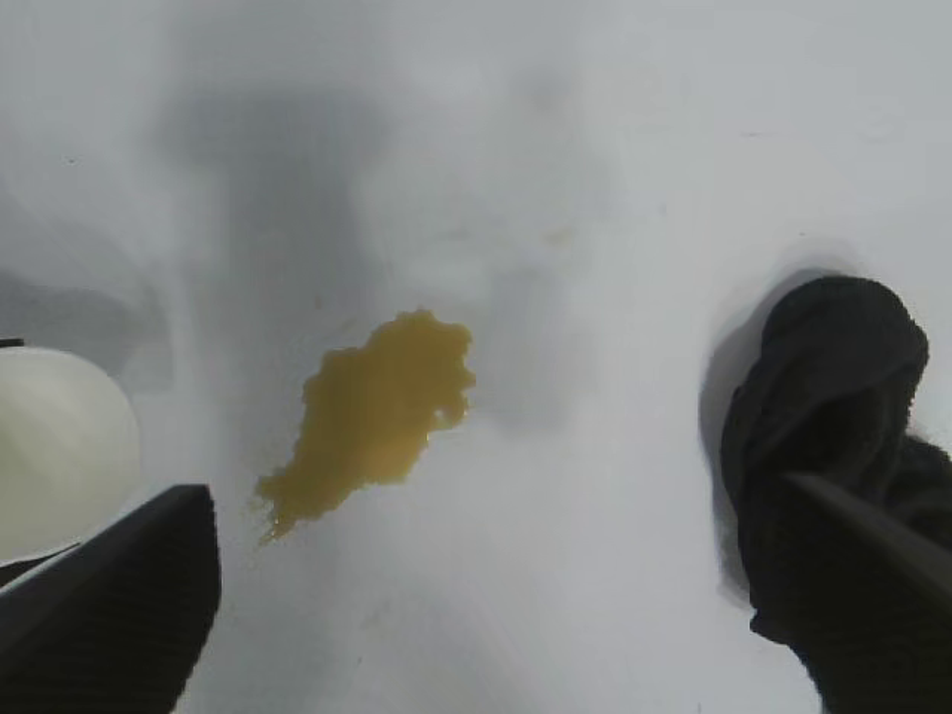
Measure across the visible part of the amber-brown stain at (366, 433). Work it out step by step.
True size ≈ 5.8 cm
Opposite edges: (325, 356), (392, 482)
Apparent size = √((392 − 325)² + (482 − 356)²) = 143 px
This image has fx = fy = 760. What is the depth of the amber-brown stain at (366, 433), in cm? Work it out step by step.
Depth = focal length × true size ÷ apparent size = 760 × 5.8 ÷ 143 = 30.8 cm
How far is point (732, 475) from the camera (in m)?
0.250
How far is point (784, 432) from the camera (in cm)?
23.6
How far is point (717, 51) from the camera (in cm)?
26.9
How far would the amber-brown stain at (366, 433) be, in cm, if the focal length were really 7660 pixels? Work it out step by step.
Depth = focal length × true size ÷ apparent size = 7660 × 5.8 ÷ 143 = 310.7 cm
